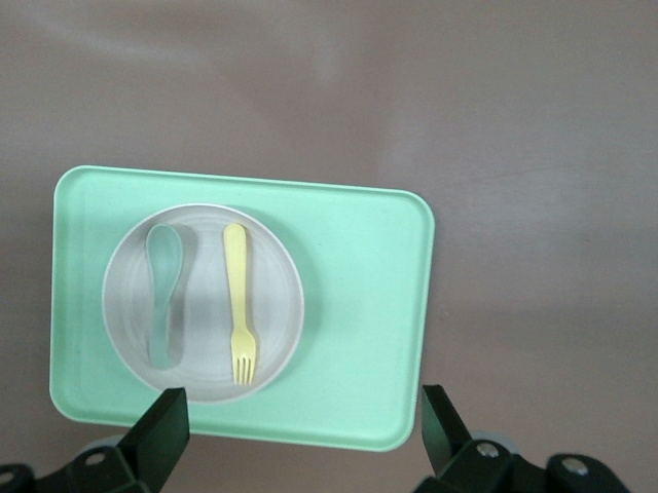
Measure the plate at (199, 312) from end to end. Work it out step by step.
Physical size ≈ 19.8 cm
Endpoints: (103, 302), (303, 302)
Size in the image = 303 - 103 = 200 px
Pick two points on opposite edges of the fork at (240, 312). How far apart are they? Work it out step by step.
Physical size ≈ 16.5 cm
Endpoints: (234, 223), (246, 385)
Size in the image = sqrt((246 - 234)^2 + (385 - 223)^2) = 162 px
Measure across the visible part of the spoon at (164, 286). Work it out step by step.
Physical size ≈ 14.7 cm
Endpoints: (164, 224), (164, 368)
Size in the image = 368 - 224 = 144 px
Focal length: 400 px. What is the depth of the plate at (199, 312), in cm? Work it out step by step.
Distance = focal length * physical size / size in the image = 400 * 19.8 / 200 = 39.6 cm
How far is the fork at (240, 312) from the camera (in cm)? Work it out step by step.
Distance = focal length * physical size / size in the image = 400 * 16.5 / 162 = 40.7 cm
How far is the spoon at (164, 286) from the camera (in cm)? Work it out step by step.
Distance = focal length * physical size / size in the image = 400 * 14.7 / 144 = 40.8 cm
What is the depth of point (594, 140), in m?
0.384
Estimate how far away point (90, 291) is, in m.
0.409
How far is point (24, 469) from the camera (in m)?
0.100
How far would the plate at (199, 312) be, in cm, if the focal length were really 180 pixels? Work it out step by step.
Distance = focal length * physical size / size in the image = 180 * 19.8 / 200 = 17.8 cm
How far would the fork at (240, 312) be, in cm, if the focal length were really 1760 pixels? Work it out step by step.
Distance = focal length * physical size / size in the image = 1760 * 16.5 / 162 = 179.3 cm
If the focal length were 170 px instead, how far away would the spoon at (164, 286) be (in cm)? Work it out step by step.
Distance = focal length * physical size / size in the image = 170 * 14.7 / 144 = 17.4 cm
